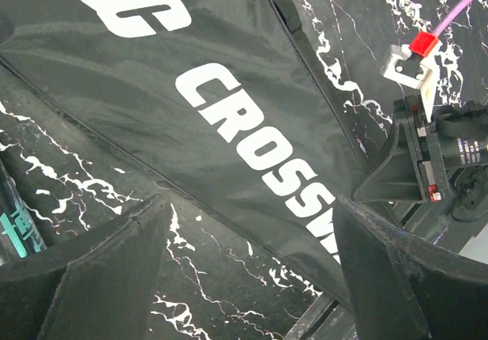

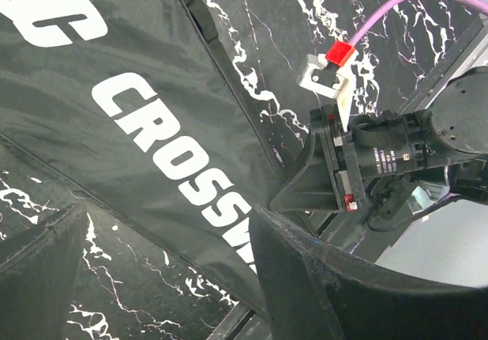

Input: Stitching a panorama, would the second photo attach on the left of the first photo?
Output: no
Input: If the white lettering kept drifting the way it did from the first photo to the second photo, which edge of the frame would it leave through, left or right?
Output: left
